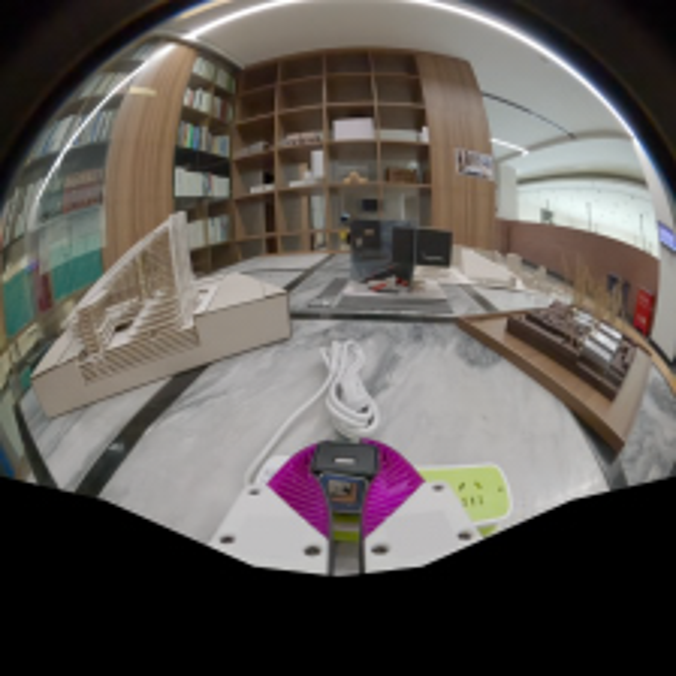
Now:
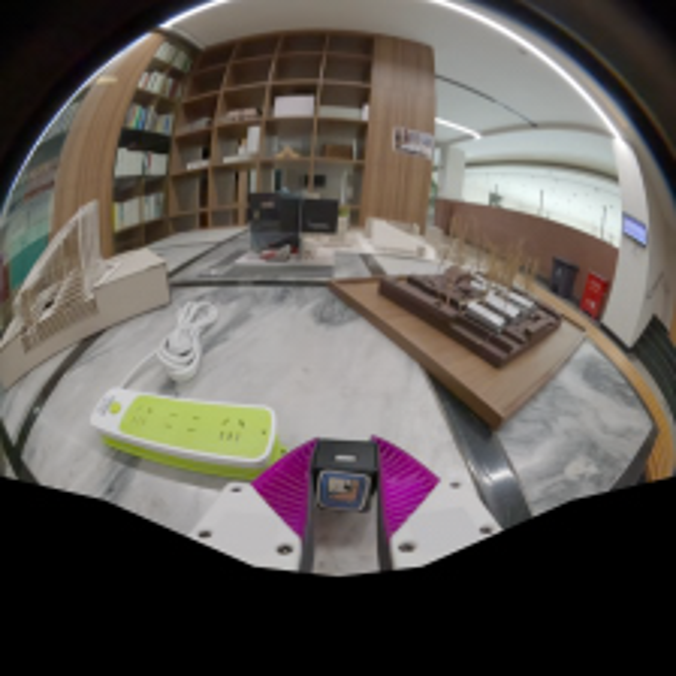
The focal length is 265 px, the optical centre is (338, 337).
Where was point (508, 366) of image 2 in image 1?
[616, 398]
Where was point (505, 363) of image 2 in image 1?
[615, 395]
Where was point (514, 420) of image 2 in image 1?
[626, 445]
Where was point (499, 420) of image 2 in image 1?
[621, 447]
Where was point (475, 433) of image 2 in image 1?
[605, 458]
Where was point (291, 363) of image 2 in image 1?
[468, 412]
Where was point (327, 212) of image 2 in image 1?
[440, 244]
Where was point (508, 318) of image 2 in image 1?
[612, 353]
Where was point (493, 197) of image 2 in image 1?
[545, 214]
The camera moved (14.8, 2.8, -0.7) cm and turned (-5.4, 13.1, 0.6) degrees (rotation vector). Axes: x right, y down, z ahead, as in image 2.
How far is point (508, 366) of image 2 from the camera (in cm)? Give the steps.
In image 1: (616, 398)
Lens distortion: too large to triangulate
Estimated depth ≈ 33.4 cm
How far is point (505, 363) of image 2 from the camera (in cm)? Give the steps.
In image 1: (615, 395)
Lens distortion: too large to triangulate
Estimated depth ≈ 33.2 cm
